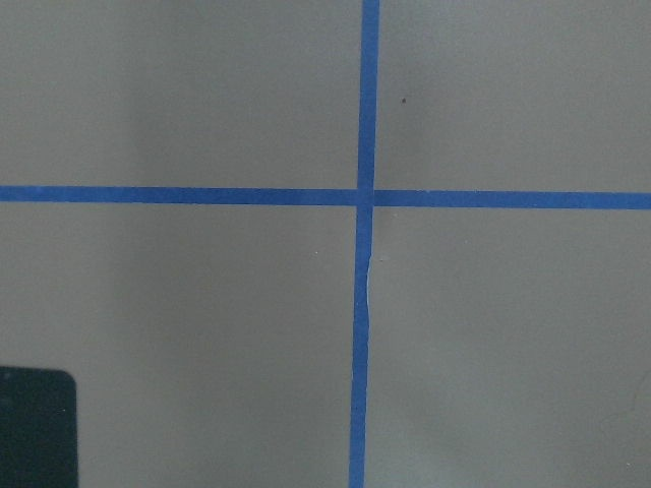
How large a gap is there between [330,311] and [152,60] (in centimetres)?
18.6

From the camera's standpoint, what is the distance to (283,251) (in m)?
0.291

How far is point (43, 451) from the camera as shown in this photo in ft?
1.033

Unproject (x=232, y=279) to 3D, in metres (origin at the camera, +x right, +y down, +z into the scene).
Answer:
(-0.059, 0.023, 0.295)

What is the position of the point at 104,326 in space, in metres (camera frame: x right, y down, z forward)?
(-0.143, 0.054, 0.302)

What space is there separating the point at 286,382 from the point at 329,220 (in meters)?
0.109

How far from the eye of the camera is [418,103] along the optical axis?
0.277 metres

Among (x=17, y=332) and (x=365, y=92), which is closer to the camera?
(x=365, y=92)

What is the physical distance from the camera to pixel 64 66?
281 millimetres

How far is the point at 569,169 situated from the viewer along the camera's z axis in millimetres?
279

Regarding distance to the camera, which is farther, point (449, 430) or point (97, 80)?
point (449, 430)

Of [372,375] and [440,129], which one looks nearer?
[440,129]

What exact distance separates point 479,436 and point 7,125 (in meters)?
0.355

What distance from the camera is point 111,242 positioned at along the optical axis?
294 mm

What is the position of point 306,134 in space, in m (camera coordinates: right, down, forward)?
(-0.011, -0.065, 0.281)

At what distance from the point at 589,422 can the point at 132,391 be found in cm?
29.6

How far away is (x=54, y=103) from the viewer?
284mm

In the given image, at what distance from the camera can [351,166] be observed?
0.928ft

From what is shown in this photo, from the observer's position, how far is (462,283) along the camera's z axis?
0.953ft

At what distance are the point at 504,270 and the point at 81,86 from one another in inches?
11.01

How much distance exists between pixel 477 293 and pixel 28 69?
12.01 inches
